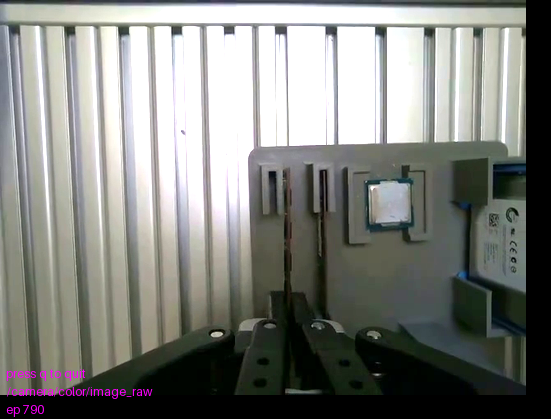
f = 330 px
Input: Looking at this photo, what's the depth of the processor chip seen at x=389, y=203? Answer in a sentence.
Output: The depth is 24 centimetres.
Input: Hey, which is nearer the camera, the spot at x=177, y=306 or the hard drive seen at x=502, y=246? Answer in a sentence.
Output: That would be the hard drive seen at x=502, y=246.
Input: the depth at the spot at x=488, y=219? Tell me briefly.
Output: 23 centimetres, roughly.
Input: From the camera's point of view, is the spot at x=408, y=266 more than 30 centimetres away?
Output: No
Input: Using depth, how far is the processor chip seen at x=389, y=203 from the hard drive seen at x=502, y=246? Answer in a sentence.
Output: The distance is about 8 centimetres.
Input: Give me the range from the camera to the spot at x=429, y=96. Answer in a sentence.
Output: Its depth is about 26 centimetres.
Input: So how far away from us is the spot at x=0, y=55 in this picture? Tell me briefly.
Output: 24 centimetres or so.
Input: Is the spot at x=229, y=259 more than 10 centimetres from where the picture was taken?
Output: Yes
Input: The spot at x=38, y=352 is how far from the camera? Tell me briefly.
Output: Estimated at 25 centimetres.
